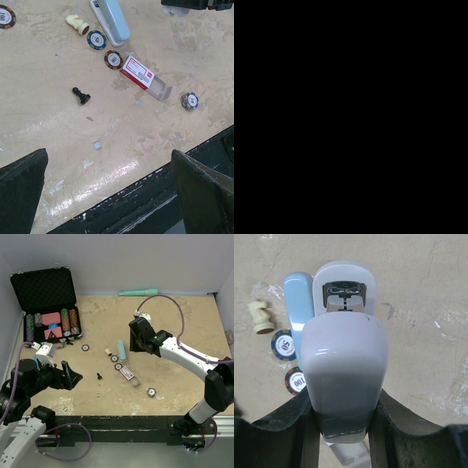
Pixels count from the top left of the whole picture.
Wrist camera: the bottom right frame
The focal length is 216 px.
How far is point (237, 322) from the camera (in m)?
0.274
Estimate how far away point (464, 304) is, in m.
0.233
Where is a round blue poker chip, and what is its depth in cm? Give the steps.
Position in the image: (283, 344)
Edge pixels: (279, 330), (285, 360)
Span in the image = sqrt((285 - 279)^2 + (360 - 330)^2) = 31 px
Actual span: about 3.8 cm
Distance from the camera = focal length * actual span / span in the image = 216 * 3.8 / 31 = 26.5 cm
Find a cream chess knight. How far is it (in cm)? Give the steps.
Position in the image: (261, 317)
Edge pixels: (257, 301), (265, 333)
Span in the image = sqrt((265 - 257)^2 + (333 - 301)^2) = 33 px
Actual span: about 4.0 cm
Distance from the camera = focal length * actual span / span in the image = 216 * 4.0 / 33 = 26.2 cm
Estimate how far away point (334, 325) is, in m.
0.066
